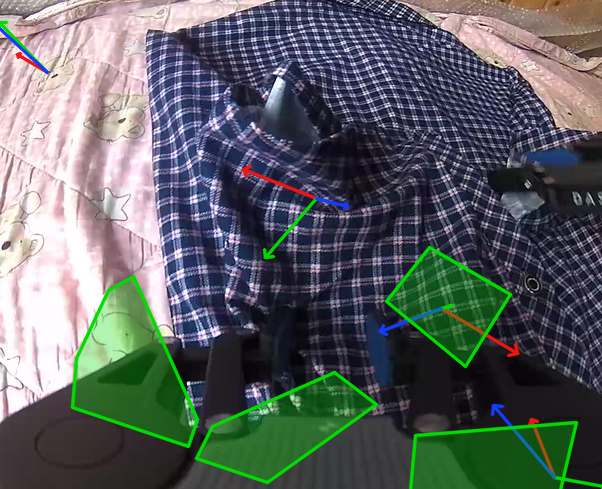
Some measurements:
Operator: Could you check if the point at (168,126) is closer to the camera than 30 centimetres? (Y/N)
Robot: Y.
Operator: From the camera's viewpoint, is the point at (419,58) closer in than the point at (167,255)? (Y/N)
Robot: N.
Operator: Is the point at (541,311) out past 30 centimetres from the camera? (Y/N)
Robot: N.
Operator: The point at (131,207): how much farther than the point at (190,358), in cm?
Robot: 9.5
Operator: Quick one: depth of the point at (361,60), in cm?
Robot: 26.6
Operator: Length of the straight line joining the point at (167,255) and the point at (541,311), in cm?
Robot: 21.2
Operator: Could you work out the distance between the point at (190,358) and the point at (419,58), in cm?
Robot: 31.2
